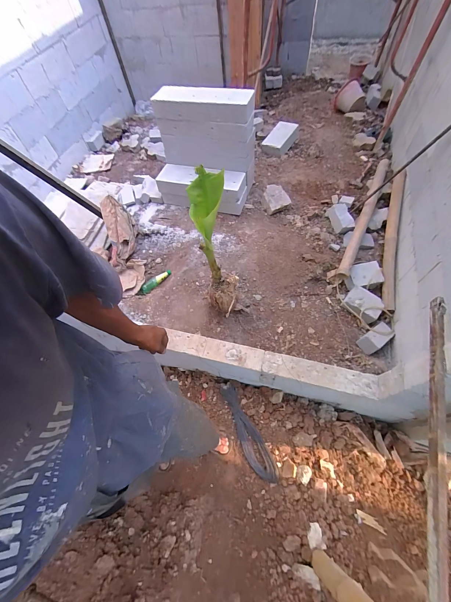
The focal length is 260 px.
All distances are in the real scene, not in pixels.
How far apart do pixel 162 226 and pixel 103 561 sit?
1581 millimetres

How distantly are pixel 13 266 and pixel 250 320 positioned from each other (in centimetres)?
136.0

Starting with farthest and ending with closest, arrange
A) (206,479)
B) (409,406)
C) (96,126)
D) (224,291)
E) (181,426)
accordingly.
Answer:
1. (96,126)
2. (224,291)
3. (206,479)
4. (409,406)
5. (181,426)

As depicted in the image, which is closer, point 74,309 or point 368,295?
point 74,309

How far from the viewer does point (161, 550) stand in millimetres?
790

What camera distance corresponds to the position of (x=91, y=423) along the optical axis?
346 mm

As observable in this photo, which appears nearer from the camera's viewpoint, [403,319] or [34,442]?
[34,442]

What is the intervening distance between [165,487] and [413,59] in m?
2.953

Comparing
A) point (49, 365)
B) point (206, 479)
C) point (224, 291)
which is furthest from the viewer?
point (224, 291)

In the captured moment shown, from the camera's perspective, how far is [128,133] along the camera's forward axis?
2.312 meters

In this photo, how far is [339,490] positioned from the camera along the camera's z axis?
3.297 ft

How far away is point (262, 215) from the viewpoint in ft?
5.745

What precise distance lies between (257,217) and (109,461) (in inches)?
63.65

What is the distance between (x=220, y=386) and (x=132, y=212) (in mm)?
1389

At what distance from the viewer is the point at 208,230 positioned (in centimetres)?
98.5

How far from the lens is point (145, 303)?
152.5 centimetres

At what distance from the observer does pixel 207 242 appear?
1.057 metres

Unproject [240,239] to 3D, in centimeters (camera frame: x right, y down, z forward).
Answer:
(9.7, -39.2, 163.1)

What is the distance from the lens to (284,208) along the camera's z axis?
1.788m

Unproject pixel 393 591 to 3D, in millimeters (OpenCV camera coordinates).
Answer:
(500, 866, 768)

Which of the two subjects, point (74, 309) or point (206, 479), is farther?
point (206, 479)

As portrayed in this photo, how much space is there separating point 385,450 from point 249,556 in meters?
0.674

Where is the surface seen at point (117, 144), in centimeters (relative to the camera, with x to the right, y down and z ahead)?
(-97.5, -141.2, 232.3)
